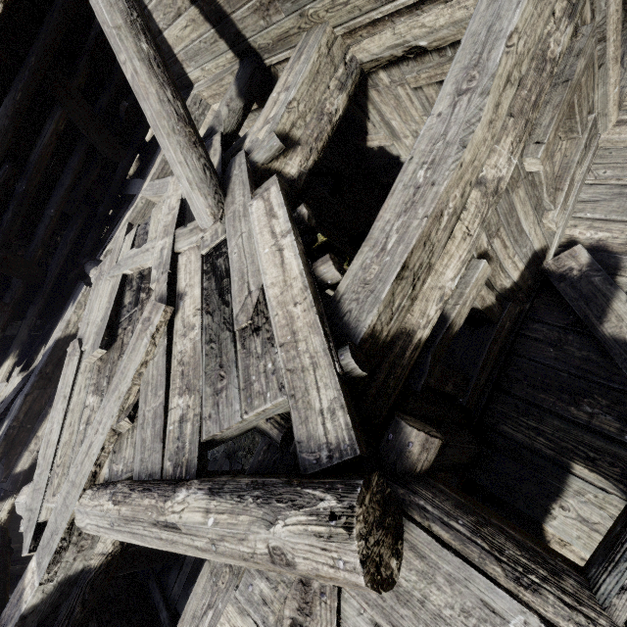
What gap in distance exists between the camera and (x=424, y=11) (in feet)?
11.3

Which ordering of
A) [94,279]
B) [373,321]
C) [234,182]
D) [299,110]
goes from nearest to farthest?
[373,321], [234,182], [299,110], [94,279]

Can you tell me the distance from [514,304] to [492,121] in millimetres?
2384

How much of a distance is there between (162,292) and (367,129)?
486 cm

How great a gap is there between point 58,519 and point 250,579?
2.14m

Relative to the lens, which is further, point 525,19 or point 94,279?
point 94,279

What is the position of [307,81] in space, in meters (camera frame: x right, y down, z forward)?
(-0.08, -2.94, 3.98)

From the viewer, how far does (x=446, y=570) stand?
1.45 m

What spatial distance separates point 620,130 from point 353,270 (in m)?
4.75

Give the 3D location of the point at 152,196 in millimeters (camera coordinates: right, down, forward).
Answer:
(-3018, -2192, 5871)

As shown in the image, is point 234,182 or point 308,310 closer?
point 308,310

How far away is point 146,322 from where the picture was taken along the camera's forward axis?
3123mm

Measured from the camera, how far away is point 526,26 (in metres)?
2.33

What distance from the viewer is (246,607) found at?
1816 mm

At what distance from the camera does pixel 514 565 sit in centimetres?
141

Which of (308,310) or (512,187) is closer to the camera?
(308,310)

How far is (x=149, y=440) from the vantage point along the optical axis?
256 cm

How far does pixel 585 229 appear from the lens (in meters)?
4.17

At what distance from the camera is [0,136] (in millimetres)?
4465

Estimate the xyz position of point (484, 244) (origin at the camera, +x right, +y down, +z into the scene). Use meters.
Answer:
(1.62, -0.65, 2.97)

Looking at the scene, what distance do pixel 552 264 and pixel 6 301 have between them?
29.9ft

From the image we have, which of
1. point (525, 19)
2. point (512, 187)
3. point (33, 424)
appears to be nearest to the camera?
point (525, 19)

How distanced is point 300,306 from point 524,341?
11.6 ft
